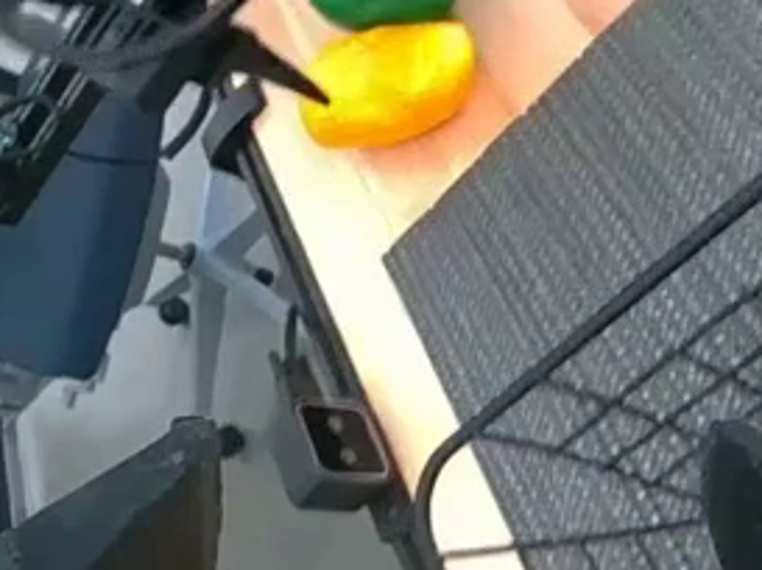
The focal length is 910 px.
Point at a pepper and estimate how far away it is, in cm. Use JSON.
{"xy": [392, 71], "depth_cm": 43.8}
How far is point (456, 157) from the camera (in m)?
0.454
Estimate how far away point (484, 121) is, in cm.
44.7
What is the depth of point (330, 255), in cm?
50.5
